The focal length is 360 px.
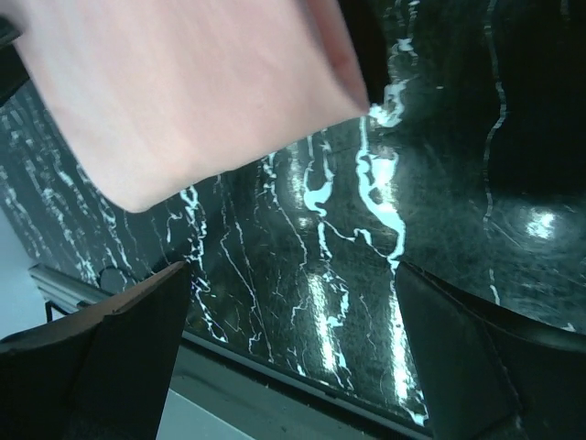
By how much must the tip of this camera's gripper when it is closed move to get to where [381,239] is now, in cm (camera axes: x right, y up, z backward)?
(5.1, 1.0, -6.1)

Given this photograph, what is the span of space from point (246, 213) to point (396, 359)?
14.9 centimetres

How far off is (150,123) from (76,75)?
68 mm

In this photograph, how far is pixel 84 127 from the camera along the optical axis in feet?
0.840

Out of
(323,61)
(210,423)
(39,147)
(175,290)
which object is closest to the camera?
(175,290)

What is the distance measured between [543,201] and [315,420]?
29.2cm

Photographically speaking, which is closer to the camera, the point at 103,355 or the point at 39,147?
the point at 103,355

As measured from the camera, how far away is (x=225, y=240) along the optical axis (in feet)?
0.972

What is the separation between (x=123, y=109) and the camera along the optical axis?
0.744 feet

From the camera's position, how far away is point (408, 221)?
195mm

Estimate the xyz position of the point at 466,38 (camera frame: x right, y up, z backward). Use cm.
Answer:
(6.8, 7.4, -14.3)

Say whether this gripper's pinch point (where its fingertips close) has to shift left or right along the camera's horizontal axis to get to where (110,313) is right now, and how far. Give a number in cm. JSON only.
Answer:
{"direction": "left", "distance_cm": 4.6}

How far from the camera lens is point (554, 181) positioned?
0.487 ft

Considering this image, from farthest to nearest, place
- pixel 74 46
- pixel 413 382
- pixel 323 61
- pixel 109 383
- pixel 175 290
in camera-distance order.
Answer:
pixel 413 382 > pixel 74 46 > pixel 323 61 > pixel 175 290 > pixel 109 383

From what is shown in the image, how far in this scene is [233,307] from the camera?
0.339 meters

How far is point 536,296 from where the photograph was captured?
0.572 ft

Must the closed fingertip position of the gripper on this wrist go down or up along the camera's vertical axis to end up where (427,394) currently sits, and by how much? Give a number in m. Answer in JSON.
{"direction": "down", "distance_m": 0.037}

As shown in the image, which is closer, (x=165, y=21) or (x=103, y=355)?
(x=103, y=355)

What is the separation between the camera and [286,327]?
0.305 metres

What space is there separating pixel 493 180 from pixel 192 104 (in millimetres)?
156

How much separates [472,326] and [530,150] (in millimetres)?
100

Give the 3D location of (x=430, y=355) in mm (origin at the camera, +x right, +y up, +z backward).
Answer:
(42, -41, -112)

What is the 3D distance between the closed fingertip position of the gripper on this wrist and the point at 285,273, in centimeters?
12.5

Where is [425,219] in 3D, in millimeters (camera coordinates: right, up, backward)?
(68, 2, -189)

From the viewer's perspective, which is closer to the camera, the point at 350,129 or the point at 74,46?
the point at 350,129

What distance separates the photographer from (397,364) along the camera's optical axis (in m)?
0.250

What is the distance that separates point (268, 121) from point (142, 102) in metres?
0.090
